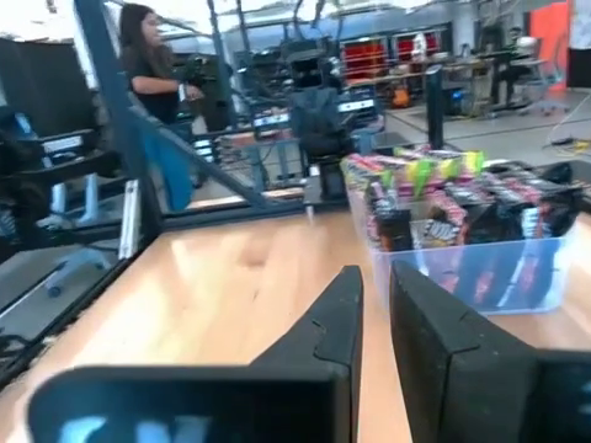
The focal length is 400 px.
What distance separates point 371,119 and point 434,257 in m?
0.31

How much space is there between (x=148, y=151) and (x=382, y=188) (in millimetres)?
506

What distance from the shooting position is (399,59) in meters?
4.27

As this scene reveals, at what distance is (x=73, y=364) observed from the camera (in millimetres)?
435

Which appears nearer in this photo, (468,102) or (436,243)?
(436,243)

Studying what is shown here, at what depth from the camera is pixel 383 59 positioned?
4.26 metres

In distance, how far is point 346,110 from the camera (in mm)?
599

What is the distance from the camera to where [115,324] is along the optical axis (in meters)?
0.50

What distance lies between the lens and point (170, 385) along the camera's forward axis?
0.04 meters

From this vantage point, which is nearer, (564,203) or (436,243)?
(564,203)

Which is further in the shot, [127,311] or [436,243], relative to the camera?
[127,311]

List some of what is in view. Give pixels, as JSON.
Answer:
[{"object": "person", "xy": [153, 74]}]

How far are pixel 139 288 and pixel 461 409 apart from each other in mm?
582

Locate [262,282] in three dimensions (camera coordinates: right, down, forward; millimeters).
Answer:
(-41, 80, 533)

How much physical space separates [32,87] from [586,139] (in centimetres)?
452.7

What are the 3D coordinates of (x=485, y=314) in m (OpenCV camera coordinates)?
(0.186, 0.091, 0.374)

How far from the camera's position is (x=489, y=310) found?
37.3 centimetres

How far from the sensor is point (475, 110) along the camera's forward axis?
445.5 centimetres
